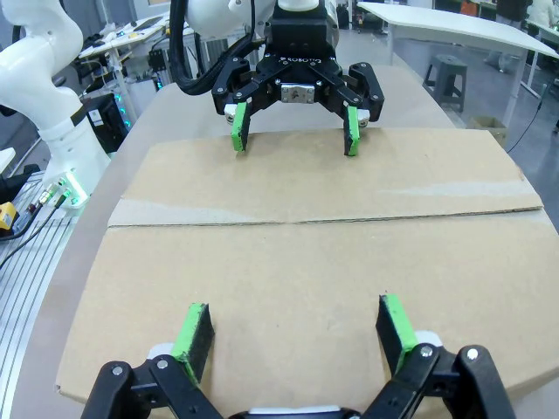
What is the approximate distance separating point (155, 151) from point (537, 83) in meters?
4.060

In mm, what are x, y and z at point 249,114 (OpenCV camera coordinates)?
(-27, -88, 265)

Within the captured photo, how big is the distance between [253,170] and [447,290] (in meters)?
0.165

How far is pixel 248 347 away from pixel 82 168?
61.1cm

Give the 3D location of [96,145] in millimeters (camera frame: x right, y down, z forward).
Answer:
(-404, -156, 605)

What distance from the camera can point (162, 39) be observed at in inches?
66.19

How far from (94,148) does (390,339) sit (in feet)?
2.240

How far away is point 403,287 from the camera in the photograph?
167 mm

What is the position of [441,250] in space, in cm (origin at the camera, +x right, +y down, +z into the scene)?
(10.1, 2.2, 18.0)

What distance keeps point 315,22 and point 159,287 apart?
0.795 ft

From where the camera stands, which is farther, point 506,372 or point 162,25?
point 162,25

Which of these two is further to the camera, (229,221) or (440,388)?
(229,221)

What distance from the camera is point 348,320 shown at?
0.157m

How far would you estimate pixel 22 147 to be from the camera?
8.250 ft

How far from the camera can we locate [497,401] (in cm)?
6.6

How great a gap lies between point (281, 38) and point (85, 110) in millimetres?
507

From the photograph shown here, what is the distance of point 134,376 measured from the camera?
9.3cm

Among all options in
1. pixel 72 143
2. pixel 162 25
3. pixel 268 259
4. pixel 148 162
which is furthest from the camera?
pixel 162 25

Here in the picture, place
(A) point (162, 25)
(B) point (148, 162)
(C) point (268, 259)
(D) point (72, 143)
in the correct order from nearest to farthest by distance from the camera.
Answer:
(C) point (268, 259), (B) point (148, 162), (D) point (72, 143), (A) point (162, 25)

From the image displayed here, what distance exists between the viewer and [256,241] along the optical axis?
199mm

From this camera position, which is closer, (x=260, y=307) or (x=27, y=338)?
(x=260, y=307)

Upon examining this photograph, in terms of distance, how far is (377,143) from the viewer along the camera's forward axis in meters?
0.261

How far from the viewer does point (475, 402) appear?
7.3cm
